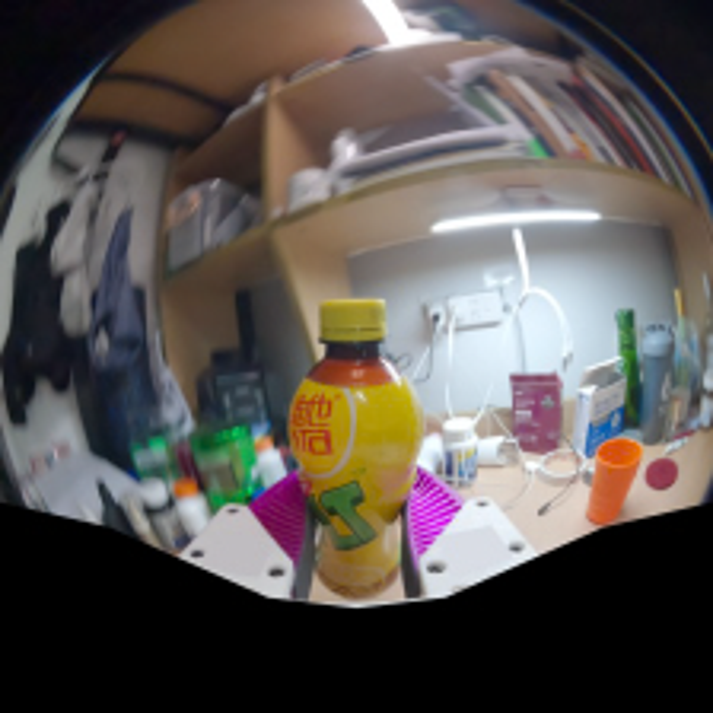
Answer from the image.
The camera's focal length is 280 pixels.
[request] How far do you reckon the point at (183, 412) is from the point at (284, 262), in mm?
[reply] 377 mm
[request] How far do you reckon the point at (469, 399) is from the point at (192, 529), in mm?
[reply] 650 mm
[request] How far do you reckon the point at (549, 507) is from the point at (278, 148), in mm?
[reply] 749 mm
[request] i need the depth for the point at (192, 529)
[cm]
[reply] 25.8 cm
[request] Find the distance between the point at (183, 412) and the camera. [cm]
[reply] 49.3 cm
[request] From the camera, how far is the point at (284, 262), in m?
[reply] 0.410 m
